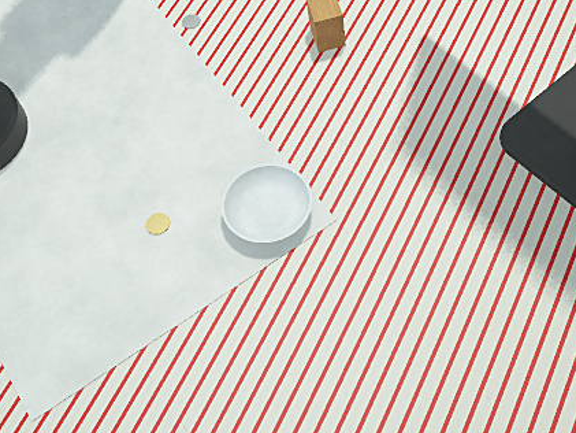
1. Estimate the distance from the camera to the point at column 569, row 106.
0.808 m
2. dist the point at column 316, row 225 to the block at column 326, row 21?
0.219 m
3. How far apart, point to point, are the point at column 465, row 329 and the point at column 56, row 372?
0.360 m
